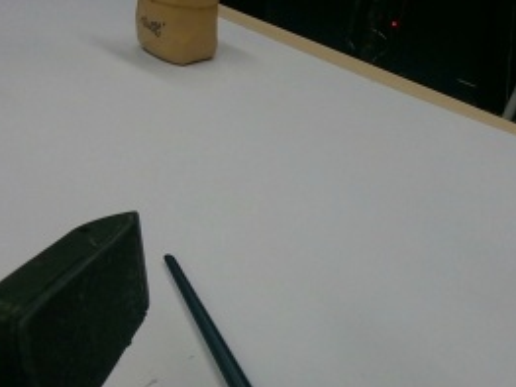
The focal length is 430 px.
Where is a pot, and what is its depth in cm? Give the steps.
Location: (175, 16)
Opposite edges: (136, 14), (216, 14)
Size in the image = 216 - 136 = 80 px
True size: about 7.9 cm
Depth = focal length * true size / size in the image = 430 * 7.9 / 80 = 42.5 cm
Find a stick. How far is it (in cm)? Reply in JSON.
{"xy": [220, 348], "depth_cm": 18.2}
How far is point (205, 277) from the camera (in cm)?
21.9
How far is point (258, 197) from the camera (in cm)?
27.9
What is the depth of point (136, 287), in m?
0.085
